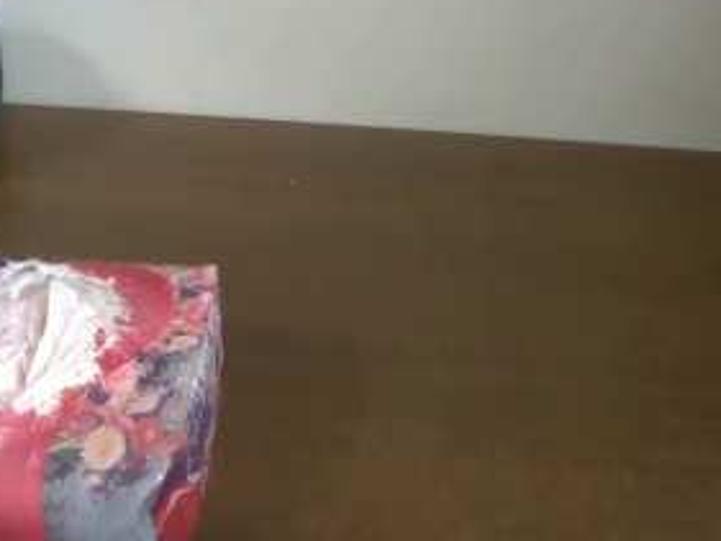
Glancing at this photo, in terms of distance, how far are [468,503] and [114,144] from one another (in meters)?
0.365

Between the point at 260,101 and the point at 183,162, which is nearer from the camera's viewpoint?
the point at 183,162

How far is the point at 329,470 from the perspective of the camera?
335mm

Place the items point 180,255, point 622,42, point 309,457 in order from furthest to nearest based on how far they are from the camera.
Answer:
point 622,42
point 180,255
point 309,457

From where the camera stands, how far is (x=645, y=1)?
0.581 meters

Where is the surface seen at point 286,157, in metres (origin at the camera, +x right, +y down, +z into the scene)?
(-0.052, -0.079, 0.574)

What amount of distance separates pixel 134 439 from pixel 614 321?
0.905ft

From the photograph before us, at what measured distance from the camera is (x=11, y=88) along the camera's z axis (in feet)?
1.972

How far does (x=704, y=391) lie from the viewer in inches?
15.96

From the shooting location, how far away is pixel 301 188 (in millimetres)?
538

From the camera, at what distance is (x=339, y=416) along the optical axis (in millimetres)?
361

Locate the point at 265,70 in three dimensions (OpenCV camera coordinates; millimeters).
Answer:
(-70, -147, 602)

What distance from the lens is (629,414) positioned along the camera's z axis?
0.385 m

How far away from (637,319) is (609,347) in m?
0.034

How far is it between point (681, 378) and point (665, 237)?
14.6 cm

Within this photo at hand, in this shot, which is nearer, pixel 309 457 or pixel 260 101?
pixel 309 457

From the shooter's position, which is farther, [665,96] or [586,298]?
[665,96]

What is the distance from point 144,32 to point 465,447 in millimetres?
389

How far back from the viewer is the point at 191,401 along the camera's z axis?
11.00 inches

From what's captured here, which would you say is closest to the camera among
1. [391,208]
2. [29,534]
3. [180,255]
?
[29,534]

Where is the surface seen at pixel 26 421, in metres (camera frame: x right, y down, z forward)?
(-0.105, 0.047, 0.256)

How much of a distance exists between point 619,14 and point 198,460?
45.3 centimetres

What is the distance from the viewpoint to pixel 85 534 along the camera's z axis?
0.824 feet
